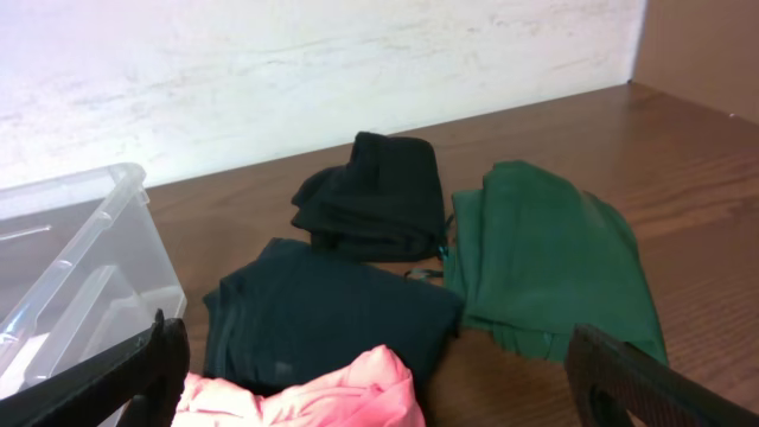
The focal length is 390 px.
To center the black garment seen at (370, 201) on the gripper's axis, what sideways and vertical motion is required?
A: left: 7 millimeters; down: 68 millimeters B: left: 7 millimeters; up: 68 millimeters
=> A: left: 7 millimeters; down: 68 millimeters
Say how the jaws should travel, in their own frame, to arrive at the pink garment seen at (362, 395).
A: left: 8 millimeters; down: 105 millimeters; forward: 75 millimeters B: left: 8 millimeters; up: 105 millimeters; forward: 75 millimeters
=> A: left: 8 millimeters; down: 105 millimeters; forward: 75 millimeters
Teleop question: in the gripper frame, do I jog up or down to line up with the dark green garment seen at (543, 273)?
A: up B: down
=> B: down
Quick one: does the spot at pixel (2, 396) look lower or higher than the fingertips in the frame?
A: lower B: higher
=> A: lower
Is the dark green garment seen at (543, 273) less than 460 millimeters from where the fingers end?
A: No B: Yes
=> B: Yes
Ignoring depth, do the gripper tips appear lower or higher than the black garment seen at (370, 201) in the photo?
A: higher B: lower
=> B: lower
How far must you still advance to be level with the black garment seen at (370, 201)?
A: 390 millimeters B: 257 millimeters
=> B: 257 millimeters
